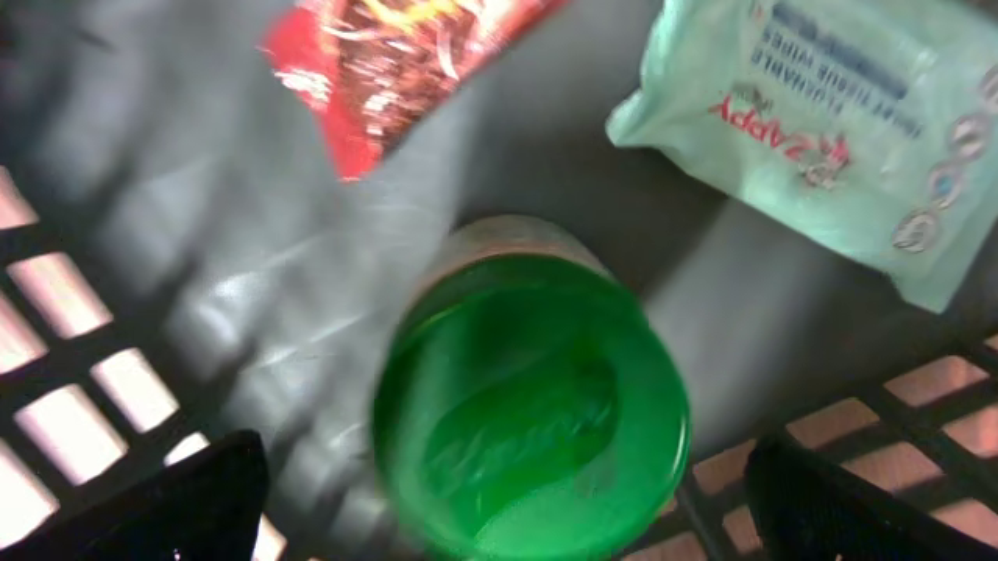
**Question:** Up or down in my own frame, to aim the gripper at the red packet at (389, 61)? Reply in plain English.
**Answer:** In the tool frame, the vertical direction toward the red packet at (389, 61) is up.

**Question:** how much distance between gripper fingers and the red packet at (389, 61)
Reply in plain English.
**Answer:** The fingertips are 11.1 centimeters from the red packet at (389, 61).

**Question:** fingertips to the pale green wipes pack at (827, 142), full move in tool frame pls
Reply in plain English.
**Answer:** It needs 9.6 centimeters right, 4.4 centimeters up and 7.9 centimeters forward.

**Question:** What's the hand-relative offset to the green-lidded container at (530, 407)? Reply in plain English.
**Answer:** The green-lidded container at (530, 407) is 0.7 centimeters right, 0.5 centimeters up and 0.9 centimeters forward.

